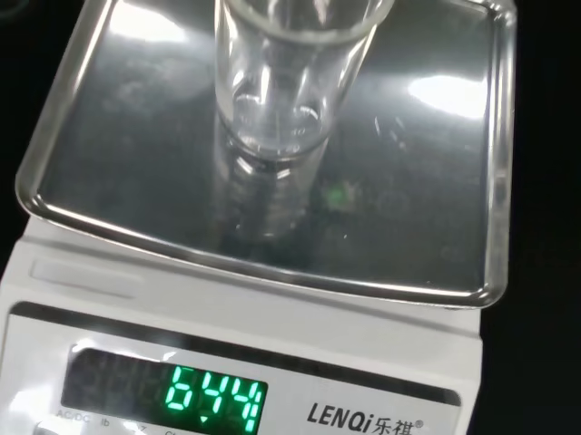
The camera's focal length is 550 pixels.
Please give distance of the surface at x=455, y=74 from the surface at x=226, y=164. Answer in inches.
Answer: about 4 inches
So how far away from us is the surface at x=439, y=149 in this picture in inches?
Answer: about 9 inches
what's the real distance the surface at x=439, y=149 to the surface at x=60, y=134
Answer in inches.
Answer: about 6 inches
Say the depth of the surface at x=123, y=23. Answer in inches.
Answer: about 9 inches
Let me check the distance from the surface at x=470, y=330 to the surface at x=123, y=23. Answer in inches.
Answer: about 8 inches
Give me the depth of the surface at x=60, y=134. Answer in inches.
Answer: about 8 inches
